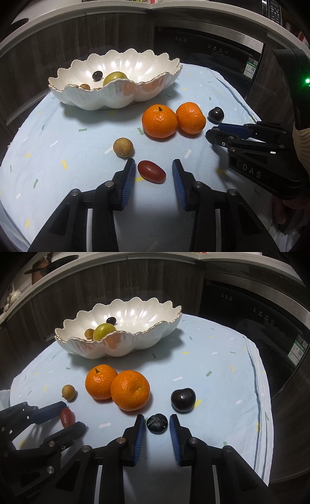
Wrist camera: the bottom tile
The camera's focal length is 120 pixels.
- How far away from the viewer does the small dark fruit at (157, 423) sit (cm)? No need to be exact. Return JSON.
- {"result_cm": 11}
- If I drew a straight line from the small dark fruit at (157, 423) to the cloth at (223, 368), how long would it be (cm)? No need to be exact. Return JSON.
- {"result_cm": 15}
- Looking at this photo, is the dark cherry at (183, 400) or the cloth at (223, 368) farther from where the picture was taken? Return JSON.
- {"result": "cloth"}
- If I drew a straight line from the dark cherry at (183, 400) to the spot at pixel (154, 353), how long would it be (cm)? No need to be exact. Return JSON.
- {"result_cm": 12}
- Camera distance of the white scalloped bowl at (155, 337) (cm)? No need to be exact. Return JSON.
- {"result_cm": 16}
